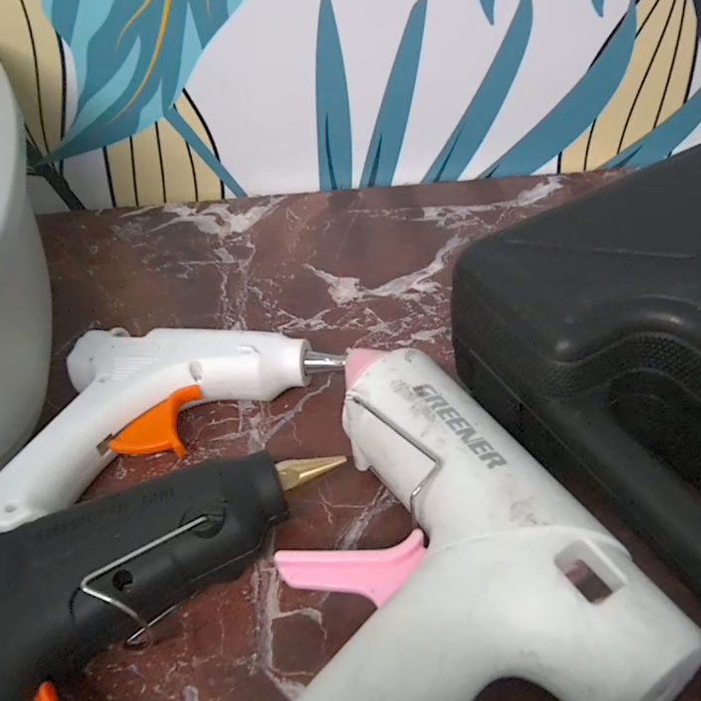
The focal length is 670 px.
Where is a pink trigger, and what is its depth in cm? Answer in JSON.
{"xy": [368, 573], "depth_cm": 20.8}
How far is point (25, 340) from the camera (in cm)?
26.8
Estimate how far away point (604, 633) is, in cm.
17.7
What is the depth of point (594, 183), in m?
0.395
